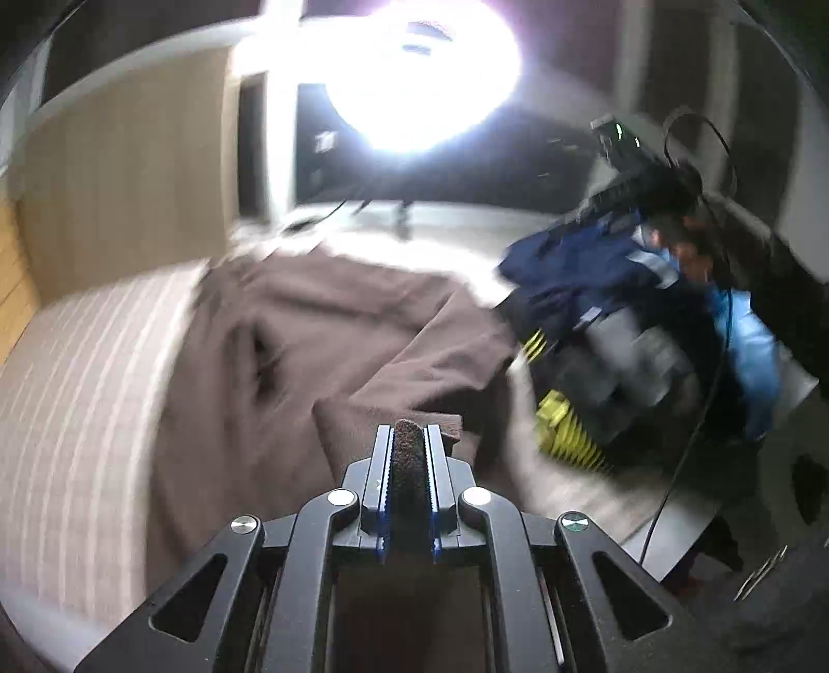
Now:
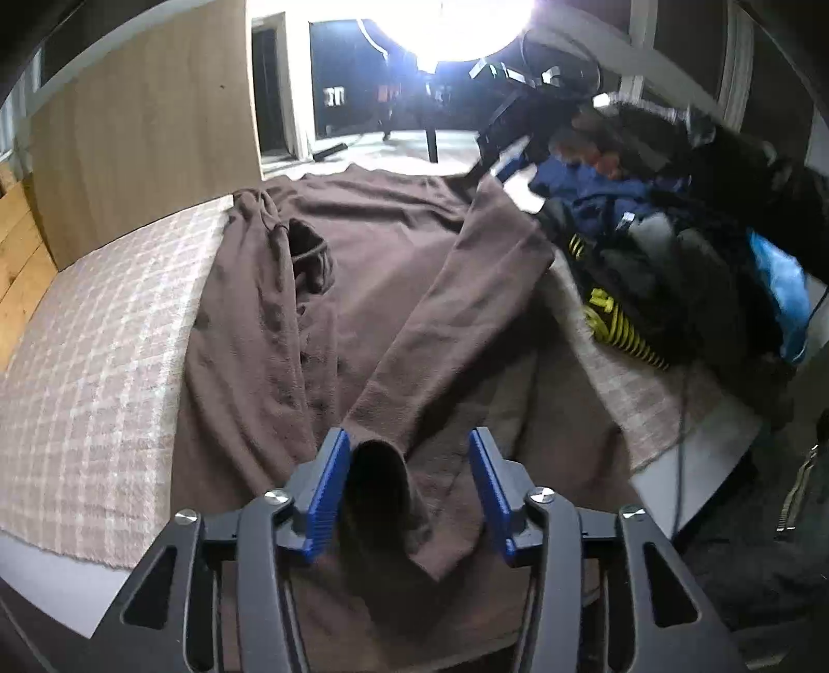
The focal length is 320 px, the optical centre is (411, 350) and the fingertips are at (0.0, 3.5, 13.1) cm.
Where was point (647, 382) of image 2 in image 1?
[590, 491]
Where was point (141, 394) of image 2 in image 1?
[115, 470]
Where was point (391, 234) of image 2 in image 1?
[349, 336]
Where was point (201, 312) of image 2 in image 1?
[169, 398]
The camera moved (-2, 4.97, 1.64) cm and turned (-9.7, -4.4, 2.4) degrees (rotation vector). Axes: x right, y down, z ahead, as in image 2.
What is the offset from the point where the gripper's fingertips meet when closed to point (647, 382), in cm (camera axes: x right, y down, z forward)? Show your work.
Match in image 1: (590, 491)
Lens distortion: too large to triangulate
Estimated depth ≈ 22.6 cm
Right of the camera ≈ 21.0 cm
Down from the camera ≈ 2.9 cm
Offset = (right, down, depth) − fingertips = (21.0, 2.9, 22.6) − (0.0, 3.5, 13.1) = (21.0, -0.6, 9.5) cm
Between the fingers? no
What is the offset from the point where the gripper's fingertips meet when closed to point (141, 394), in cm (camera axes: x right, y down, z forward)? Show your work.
Match in image 1: (115, 470)
Lens distortion: too large to triangulate
Estimated depth ≈ 19.5 cm
Right of the camera ≈ -22.7 cm
Down from the camera ≈ 3.8 cm
Offset = (right, down, depth) − fingertips = (-22.7, 3.8, 19.5) − (0.0, 3.5, 13.1) = (-22.7, 0.3, 6.4) cm
Between the fingers? no
